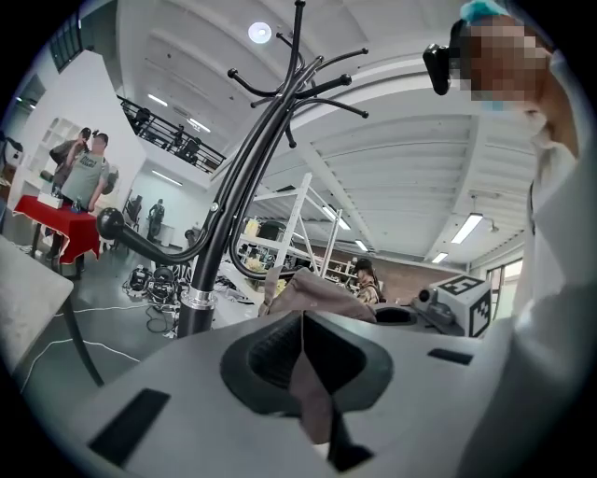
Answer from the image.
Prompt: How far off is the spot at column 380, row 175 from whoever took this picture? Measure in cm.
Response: 189.8

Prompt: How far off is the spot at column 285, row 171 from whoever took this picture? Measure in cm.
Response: 253.1

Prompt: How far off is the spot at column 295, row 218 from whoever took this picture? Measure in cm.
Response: 95.0

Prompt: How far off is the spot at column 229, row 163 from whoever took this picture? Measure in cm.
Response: 280.9

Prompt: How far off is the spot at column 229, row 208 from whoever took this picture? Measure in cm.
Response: 17.7

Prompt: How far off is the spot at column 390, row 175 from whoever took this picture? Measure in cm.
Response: 180.3

